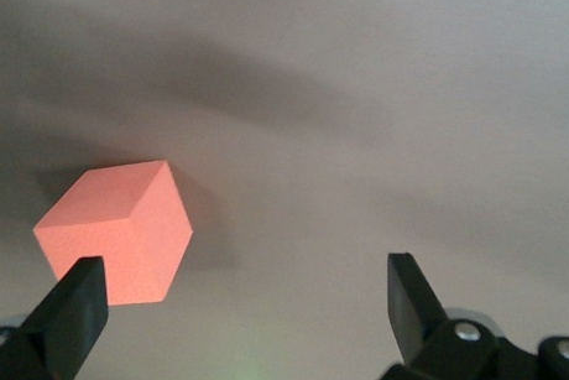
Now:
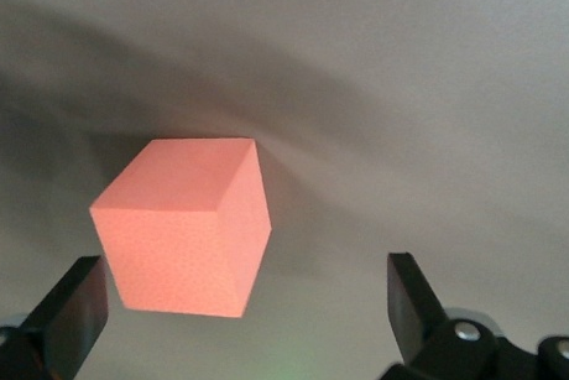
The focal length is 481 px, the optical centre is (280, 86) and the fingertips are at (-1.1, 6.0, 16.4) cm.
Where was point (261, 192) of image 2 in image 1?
[178, 202]
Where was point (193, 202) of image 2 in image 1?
[114, 215]
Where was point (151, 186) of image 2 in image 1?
[82, 205]
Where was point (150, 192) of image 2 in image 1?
[82, 210]
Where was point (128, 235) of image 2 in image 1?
[66, 246]
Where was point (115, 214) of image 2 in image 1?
[54, 231]
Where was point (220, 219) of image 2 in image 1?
[136, 226]
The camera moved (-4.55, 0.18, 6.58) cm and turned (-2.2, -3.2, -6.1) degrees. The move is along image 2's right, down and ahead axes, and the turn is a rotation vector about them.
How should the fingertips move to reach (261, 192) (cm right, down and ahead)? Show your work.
Same point in image 1: (178, 202)
Lens distortion: small
Corrected for the turn = (178, 202) rotated by (2.2, 3.2, 6.1) degrees = (196, 172)
Parallax in x = 196 - 261 = -65 px
Pixels from centre = 196 - 280 = -84 px
Depth = (focal length * move right - pixels from centre * move ahead) / parallax = (481 * (-4.55) - (-84) * 6.58) / (-65) = (-2188.55 - (-552.72)) / (-65) = -1635.83 / (-65) = 25.2 cm
Right of the camera = (x - centre x) * depth / focal length = (261 - 280) * 25.2 / 481 = -1.0 cm
Down from the camera = (y - centre y) * depth / focal length = (192 - 86) * 25.2 / 481 = 5.6 cm
Offset = (right, down, depth) - fingertips = (-1.0, 5.6, 25.2) - (-1.1, 6.0, 16.4) = (0.1, -0.4, 8.8) cm
If I closed now, would that point be between the fingertips? no
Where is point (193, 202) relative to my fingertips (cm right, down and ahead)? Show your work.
Same point in image 1: (114, 215)
Lens distortion: small
Corrected for the turn = (114, 215) rotated by (2.2, 3.2, 6.1) degrees = (133, 177)
Parallax in x = 133 - 193 = -60 px
Pixels from centre = 133 - 280 = -147 px
Depth = (focal length * move right - pixels from centre * move ahead) / parallax = (481 * (-4.55) - (-147) * 6.58) / (-60) = (-2188.55 - (-967.26)) / (-60) = -1221.29 / (-60) = 20.4 cm
Right of the camera = (x - centre x) * depth / focal length = (193 - 280) * 20.4 / 481 = -3.7 cm
Down from the camera = (y - centre y) * depth / focal length = (202 - 86) * 20.4 / 481 = 4.9 cm
Offset = (right, down, depth) - fingertips = (-3.7, 4.9, 20.4) - (-1.1, 6.0, 16.4) = (-2.6, -1.1, 4.0) cm
If I closed now, would that point be between the fingertips? no
